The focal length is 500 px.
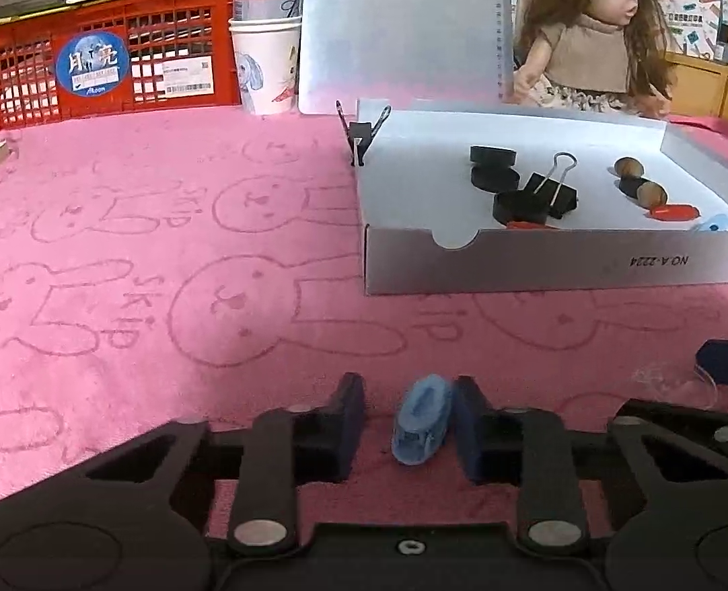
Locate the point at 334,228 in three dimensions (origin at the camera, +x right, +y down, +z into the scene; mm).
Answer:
(-16, -37, 277)

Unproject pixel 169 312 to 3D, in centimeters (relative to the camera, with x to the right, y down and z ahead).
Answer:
(-8.8, 0.8, 21.6)

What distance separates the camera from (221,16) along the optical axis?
457mm

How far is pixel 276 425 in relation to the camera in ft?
0.31

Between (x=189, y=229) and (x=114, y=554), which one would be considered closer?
(x=114, y=554)

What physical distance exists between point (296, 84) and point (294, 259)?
30.0 cm

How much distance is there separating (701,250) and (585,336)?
0.09 m

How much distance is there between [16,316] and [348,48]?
382 mm

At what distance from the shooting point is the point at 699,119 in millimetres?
528

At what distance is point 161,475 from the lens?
2.94 inches

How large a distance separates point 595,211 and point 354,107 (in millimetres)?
261

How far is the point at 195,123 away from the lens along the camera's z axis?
45.5 cm

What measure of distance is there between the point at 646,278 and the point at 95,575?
0.828 ft

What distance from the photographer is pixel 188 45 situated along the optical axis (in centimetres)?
47.8

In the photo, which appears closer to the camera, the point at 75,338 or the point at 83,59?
the point at 75,338

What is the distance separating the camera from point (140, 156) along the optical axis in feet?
1.26

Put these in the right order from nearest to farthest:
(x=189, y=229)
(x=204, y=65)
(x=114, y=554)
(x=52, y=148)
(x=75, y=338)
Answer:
(x=114, y=554), (x=75, y=338), (x=189, y=229), (x=52, y=148), (x=204, y=65)

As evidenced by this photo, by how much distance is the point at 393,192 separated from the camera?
1.003 ft

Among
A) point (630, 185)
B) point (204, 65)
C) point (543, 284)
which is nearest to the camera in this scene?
point (543, 284)

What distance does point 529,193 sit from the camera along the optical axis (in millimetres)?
291

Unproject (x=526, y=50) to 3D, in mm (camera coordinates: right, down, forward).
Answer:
(174, -268, 483)

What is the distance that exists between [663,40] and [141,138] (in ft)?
1.86

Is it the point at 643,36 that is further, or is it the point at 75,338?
the point at 643,36
